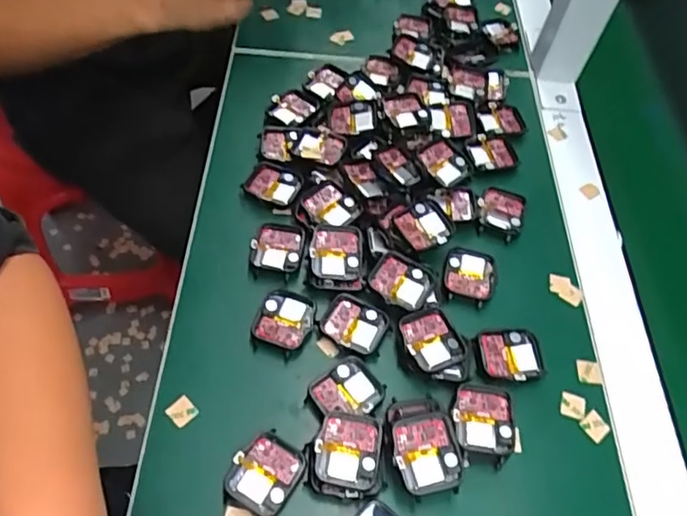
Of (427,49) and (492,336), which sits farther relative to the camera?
(427,49)

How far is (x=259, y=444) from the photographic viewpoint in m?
0.35

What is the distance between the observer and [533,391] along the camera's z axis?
1.272ft

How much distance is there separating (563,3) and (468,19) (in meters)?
0.11

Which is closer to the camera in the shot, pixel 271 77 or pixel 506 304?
pixel 506 304

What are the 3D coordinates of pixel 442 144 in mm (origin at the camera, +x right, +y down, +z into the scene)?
(82, -94, 480)

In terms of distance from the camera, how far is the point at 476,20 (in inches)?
23.61

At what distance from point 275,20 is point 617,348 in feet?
1.57

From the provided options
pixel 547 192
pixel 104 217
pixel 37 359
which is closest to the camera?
pixel 37 359

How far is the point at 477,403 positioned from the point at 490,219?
6.14 inches

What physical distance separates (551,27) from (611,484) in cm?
40.3

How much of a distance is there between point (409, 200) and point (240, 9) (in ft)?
0.89

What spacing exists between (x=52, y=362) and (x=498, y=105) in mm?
428

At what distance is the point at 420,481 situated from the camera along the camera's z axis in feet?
1.09

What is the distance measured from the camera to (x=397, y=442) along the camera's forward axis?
1.109 ft

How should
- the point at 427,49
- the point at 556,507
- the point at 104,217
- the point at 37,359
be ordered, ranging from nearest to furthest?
the point at 37,359, the point at 556,507, the point at 427,49, the point at 104,217

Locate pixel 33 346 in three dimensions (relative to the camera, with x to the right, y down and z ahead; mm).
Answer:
(-155, 44, 285)

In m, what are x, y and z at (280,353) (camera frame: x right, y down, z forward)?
(-0.043, 0.065, 0.390)

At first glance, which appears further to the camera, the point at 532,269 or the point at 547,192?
the point at 547,192

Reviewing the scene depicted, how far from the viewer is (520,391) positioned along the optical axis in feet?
1.27

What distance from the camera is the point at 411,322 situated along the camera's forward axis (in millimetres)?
393

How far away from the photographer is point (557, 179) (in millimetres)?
495

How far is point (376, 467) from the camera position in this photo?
1.099 ft
